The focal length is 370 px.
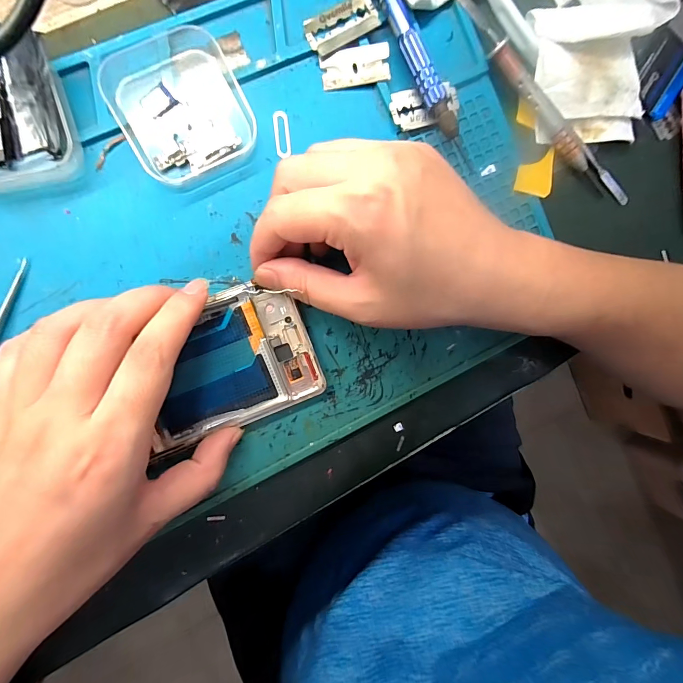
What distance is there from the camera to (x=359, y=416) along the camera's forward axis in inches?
8.88

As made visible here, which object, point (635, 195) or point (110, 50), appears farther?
point (635, 195)

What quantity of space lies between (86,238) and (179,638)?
125.7 cm

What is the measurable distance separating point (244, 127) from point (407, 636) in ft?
1.229

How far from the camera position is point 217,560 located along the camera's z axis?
8.72 inches

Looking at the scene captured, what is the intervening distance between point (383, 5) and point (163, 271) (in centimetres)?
19.4

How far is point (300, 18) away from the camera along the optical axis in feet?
0.671

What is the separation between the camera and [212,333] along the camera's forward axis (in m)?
0.209

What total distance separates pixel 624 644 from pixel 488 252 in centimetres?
24.6

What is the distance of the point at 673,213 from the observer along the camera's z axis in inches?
10.06

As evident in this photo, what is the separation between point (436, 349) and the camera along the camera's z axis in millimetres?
231

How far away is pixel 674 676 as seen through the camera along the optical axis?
7.51 inches

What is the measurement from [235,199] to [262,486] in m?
0.170

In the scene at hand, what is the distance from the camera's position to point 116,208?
200 mm

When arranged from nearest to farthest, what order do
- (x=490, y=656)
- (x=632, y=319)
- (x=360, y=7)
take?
(x=632, y=319) < (x=360, y=7) < (x=490, y=656)

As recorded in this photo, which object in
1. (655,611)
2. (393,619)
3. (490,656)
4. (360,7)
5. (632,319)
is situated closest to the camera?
(632,319)

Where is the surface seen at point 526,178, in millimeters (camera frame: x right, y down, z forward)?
(118, -104, 234)

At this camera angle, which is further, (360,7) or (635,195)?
(635,195)

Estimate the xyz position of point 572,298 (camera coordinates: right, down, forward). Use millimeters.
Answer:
(109, -20, 172)

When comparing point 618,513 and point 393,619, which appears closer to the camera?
point 393,619

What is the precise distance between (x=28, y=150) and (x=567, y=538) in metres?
1.512

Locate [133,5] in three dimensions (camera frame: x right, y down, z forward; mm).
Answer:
(-112, -181, 197)

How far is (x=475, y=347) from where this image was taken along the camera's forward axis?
23.2 cm
